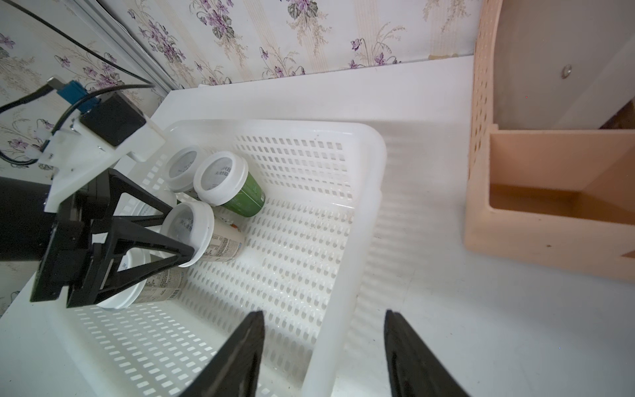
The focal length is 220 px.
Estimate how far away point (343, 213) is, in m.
0.287
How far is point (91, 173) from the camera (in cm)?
17.9
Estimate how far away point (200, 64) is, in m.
0.618
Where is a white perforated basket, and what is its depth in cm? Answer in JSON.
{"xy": [140, 350], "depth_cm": 21.5}
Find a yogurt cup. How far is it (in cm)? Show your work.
Position in the image: (190, 225)
Edges: (183, 202), (217, 261)
Apparent size = sqrt((217 - 183)**2 + (261 - 202)**2) = 68 px
True size ~ 8.0 cm
Depth = focal length * true size / apparent size = 220 * 8.0 / 68 = 25.9 cm
